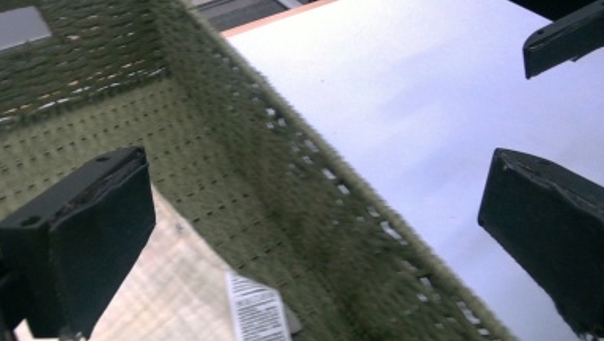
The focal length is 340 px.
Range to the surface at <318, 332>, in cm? Around 21.6 cm
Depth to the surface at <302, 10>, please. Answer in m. Around 0.476 m
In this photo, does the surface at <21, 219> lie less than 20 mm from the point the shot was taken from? Nope
